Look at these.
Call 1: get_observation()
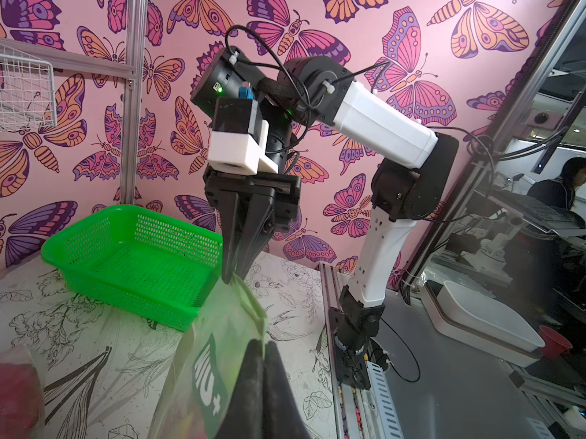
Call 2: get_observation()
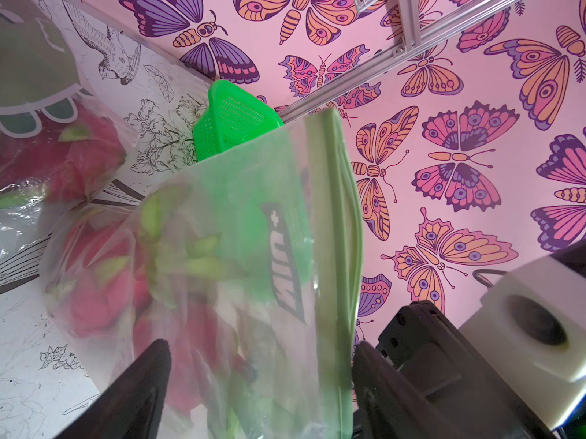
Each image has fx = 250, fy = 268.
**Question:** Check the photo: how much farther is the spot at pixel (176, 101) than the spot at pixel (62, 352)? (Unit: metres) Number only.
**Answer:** 0.210

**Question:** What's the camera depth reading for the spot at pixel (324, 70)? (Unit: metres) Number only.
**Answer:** 0.684

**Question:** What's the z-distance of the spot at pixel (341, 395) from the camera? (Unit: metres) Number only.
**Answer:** 0.093

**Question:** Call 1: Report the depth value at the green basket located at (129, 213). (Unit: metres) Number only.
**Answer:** 0.616

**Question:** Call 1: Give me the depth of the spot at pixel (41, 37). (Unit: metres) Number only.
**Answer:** 0.424

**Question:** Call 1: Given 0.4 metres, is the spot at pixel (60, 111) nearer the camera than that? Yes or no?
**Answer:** No

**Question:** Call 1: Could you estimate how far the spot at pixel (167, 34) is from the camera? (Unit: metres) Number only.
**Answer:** 0.647

